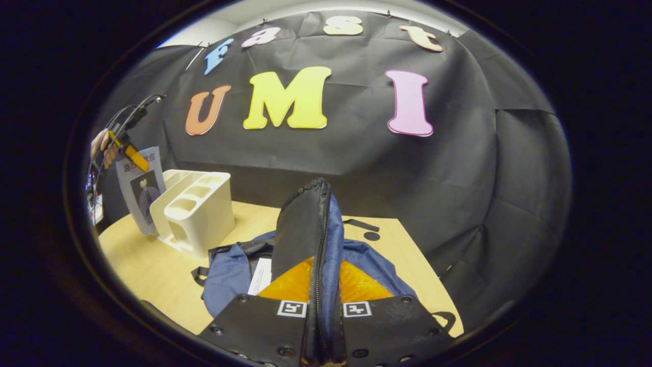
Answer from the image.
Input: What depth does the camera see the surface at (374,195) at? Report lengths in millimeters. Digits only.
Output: 601
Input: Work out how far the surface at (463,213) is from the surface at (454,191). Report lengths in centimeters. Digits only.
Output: 12
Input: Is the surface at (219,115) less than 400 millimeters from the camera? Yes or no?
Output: No
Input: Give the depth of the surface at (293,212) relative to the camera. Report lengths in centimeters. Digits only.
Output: 19
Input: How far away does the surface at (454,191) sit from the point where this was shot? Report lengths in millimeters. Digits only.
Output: 494
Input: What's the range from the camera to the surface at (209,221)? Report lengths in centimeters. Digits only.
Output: 35
